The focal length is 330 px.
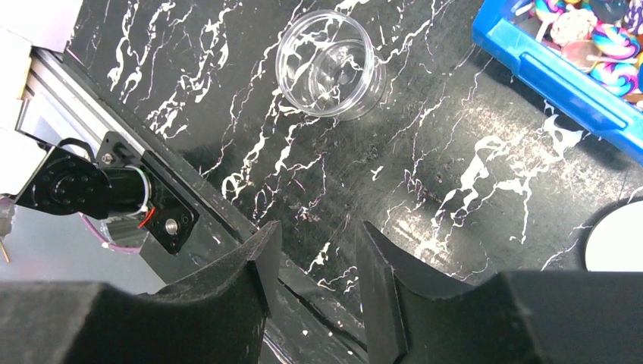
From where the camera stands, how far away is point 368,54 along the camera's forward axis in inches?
10.36

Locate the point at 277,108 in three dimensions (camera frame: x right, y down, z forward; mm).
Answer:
(-48, -82, 354)

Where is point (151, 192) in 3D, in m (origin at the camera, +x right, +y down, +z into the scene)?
(-0.221, 0.009, 0.423)

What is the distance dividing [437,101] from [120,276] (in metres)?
0.482

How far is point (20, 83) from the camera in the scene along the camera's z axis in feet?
1.763

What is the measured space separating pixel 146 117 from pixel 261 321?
0.423 metres

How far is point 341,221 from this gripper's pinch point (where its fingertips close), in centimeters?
18.3

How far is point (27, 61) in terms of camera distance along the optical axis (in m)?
0.526

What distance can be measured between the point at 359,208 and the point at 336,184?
0.033 metres

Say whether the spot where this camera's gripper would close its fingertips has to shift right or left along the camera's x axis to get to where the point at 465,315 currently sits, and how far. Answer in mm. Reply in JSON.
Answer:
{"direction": "right", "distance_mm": 20}

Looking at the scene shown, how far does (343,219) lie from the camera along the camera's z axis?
32.9 centimetres

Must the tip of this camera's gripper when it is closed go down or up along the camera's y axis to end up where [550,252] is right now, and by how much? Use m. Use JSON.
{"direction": "down", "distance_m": 0.034}

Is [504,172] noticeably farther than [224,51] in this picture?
No

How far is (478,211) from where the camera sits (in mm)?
279

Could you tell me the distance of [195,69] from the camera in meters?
0.397

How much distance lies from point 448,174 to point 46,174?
37.3 centimetres

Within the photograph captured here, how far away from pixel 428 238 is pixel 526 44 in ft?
0.550

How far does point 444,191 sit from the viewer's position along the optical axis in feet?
0.949

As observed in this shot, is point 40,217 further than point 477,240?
Yes

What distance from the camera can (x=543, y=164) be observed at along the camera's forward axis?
258 mm

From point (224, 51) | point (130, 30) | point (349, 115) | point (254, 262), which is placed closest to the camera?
point (254, 262)

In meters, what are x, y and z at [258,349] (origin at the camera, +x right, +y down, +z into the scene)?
(-0.018, 0.047, 0.094)

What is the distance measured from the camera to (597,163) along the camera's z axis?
0.800ft

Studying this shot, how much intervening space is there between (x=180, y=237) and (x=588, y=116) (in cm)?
42.1

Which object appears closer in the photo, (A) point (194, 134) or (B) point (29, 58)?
(A) point (194, 134)

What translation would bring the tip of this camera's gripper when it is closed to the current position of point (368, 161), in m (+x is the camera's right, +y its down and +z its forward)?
(0.047, -0.042, 0.166)

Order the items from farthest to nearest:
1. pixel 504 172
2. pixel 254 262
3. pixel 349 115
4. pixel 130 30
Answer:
pixel 130 30, pixel 349 115, pixel 504 172, pixel 254 262
